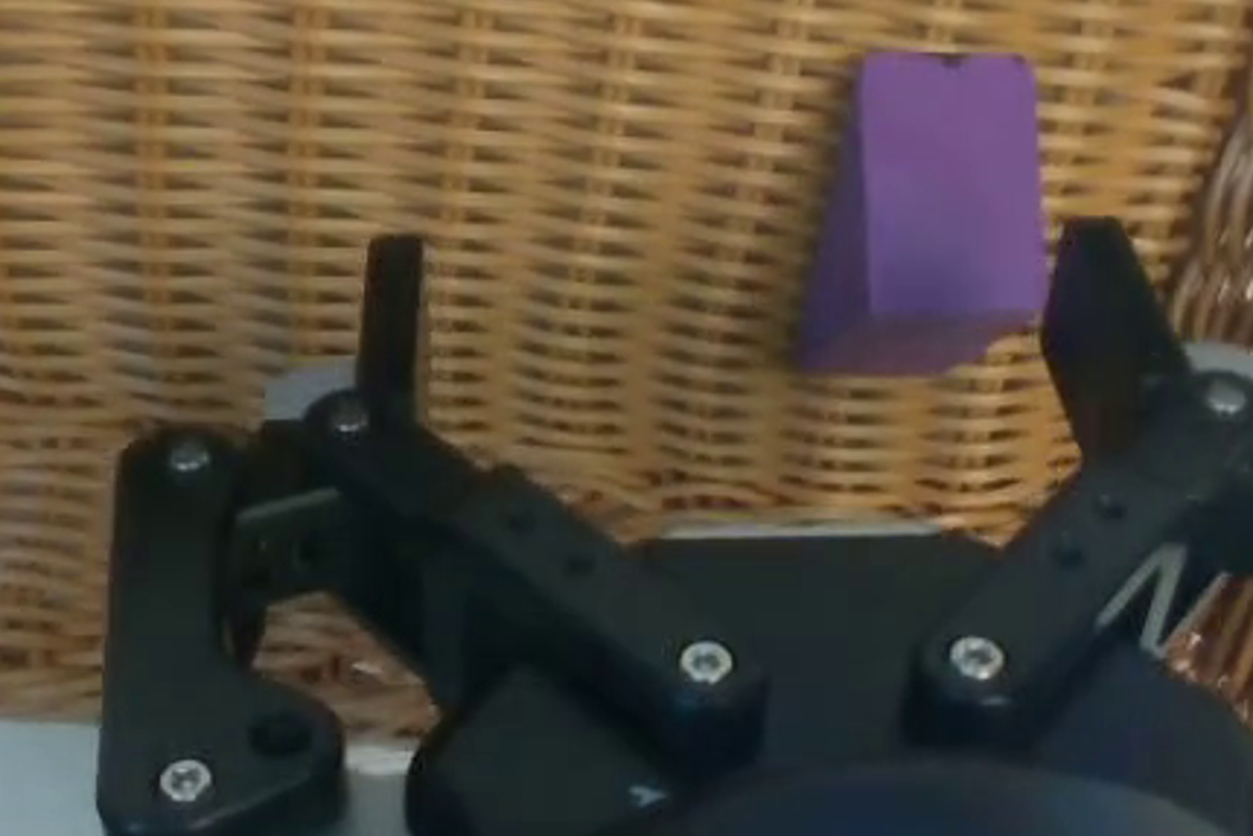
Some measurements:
- Give an estimate of the overall length of the block. In cm, please. Answer in JSON.
- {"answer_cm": 5.5}
- For a 5 cm opening, is the block narrow enough? Answer in JSON.
- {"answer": true}
- Estimate the camera's range to the block. In cm, please. Answer in JSON.
- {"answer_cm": 28.0}
